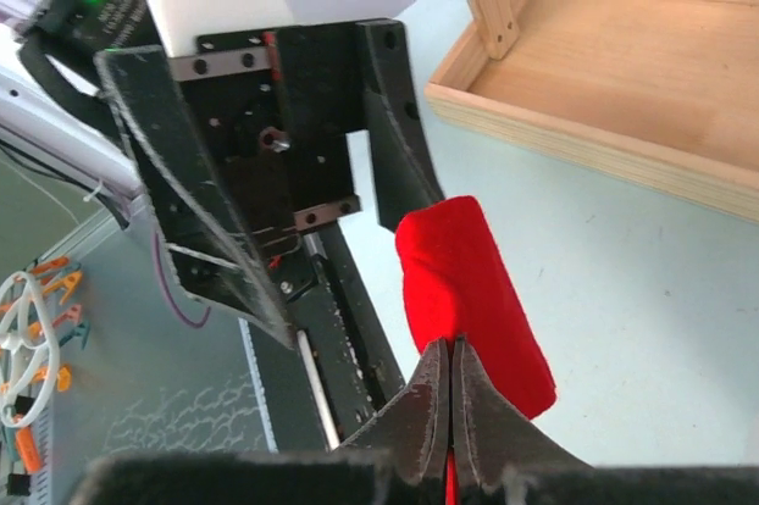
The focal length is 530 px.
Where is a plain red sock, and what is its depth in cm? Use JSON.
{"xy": [458, 289], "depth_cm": 15.8}
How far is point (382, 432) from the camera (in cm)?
8.4
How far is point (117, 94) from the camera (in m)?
0.185
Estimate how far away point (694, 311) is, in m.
0.432
